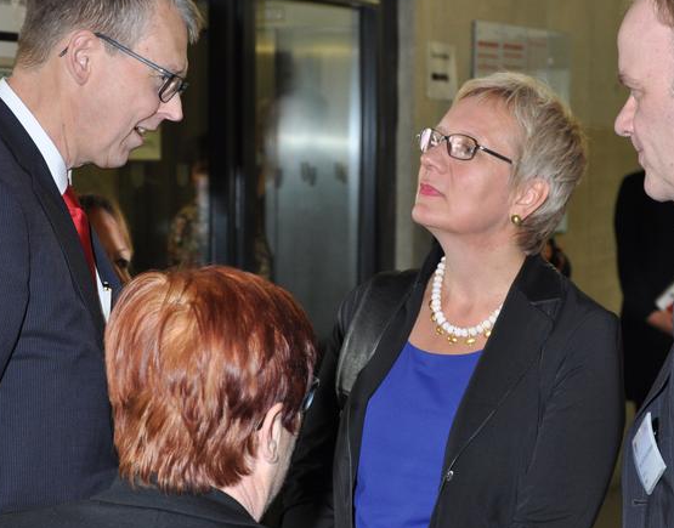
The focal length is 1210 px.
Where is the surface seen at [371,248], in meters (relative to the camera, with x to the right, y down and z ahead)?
(0.17, -0.08, 5.87)

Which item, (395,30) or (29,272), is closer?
(29,272)

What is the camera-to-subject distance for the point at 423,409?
2.33 meters

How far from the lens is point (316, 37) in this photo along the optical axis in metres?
5.44

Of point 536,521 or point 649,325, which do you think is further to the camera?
point 649,325

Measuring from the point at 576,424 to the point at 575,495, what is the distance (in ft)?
0.44

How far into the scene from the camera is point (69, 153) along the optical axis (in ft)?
7.09

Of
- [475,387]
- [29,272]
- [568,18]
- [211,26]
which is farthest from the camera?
[568,18]

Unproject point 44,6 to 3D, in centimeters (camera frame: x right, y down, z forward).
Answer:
(-52, -46, 217)

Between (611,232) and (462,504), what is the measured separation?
5699mm

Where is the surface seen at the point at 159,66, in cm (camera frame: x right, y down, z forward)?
(-32, -36, 221)

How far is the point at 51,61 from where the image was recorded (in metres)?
2.14

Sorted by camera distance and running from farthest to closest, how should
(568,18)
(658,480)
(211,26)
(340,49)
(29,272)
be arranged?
(568,18) > (340,49) > (211,26) > (29,272) > (658,480)

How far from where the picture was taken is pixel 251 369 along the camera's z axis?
1433 millimetres

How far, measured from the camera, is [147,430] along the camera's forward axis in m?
1.43

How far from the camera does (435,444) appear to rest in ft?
7.52

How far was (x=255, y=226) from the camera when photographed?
16.4 ft

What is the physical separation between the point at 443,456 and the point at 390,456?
0.12 metres

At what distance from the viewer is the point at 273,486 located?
1.51m

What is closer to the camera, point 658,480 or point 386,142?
point 658,480

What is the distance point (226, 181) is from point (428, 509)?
9.07ft

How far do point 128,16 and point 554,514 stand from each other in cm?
118

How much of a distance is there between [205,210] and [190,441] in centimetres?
346
